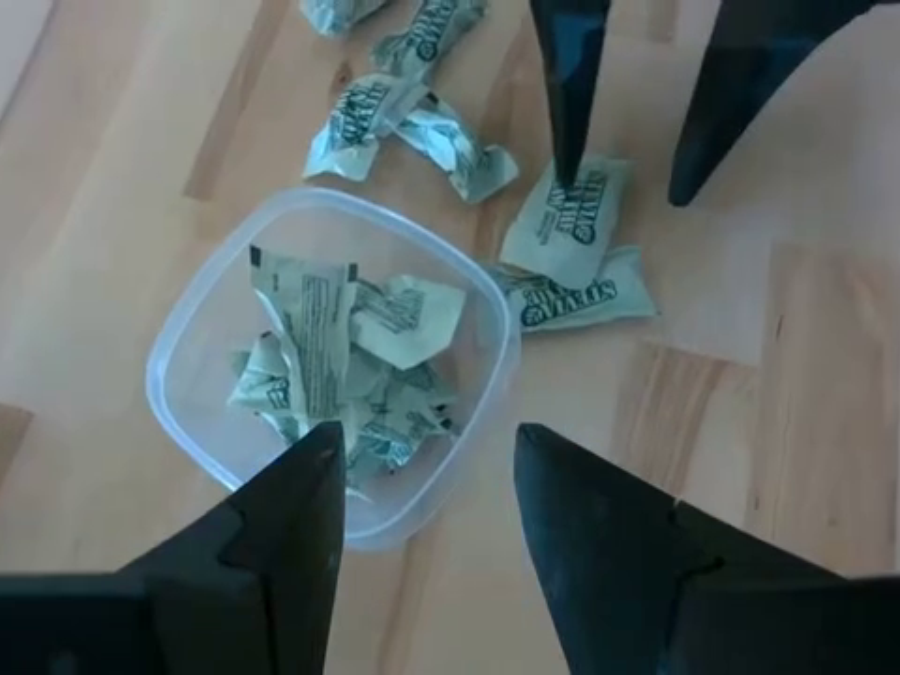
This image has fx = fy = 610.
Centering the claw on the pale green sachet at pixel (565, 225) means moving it 2.2 in to the right and 0.9 in up.
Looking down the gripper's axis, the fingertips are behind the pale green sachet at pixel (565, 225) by 4.5 in.
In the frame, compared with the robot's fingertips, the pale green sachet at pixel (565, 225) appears higher.
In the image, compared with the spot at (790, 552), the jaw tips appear higher.
